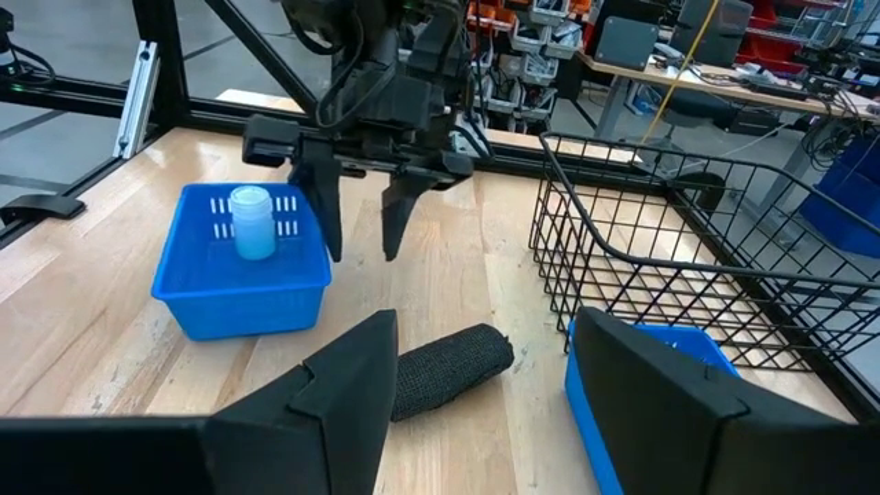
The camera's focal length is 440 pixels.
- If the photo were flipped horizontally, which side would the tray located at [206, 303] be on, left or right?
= right
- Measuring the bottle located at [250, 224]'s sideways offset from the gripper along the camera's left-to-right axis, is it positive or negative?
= negative
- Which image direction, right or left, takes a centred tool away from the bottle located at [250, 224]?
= right
